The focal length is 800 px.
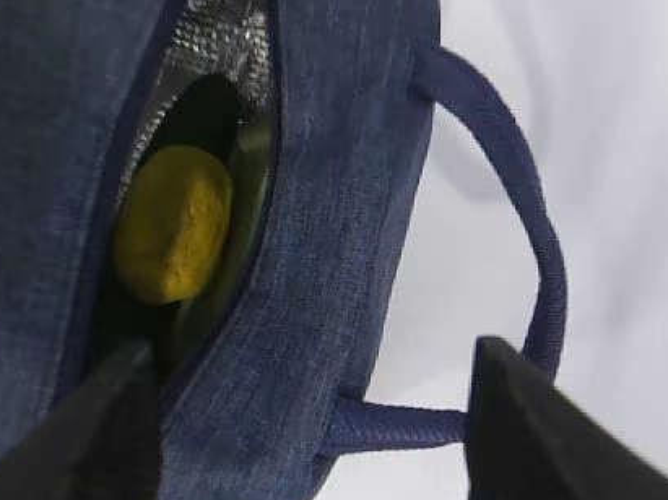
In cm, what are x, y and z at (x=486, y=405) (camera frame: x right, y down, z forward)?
(2.0, 2.0, 10.6)

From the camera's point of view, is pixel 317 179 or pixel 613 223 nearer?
pixel 317 179

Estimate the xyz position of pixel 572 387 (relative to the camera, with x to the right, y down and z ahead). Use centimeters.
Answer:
(12.0, 6.9, 40.8)

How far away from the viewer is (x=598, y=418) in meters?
0.408

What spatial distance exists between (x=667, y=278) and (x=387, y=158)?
0.236 meters

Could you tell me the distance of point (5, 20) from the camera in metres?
0.225

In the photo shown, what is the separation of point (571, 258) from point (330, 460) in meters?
0.223

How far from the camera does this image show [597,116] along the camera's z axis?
419 millimetres

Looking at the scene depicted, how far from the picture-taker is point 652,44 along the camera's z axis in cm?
42.3

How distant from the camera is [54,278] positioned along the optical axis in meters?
0.231

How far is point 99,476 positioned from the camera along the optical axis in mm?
88

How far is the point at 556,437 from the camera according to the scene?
0.090 meters

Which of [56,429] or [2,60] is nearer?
[56,429]

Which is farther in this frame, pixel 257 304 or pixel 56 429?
pixel 257 304

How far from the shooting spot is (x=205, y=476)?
22.9 centimetres

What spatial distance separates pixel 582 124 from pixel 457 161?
0.225 feet

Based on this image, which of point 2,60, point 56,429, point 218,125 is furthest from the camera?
point 218,125

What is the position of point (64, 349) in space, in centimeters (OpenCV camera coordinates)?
(-7.8, 2.9, 23.2)

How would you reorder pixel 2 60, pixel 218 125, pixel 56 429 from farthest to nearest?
pixel 218 125 > pixel 2 60 > pixel 56 429

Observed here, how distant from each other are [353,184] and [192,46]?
19.9 centimetres

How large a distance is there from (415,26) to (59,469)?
0.637 ft

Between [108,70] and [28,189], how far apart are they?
1.63 inches

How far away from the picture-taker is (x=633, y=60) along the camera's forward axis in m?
0.422
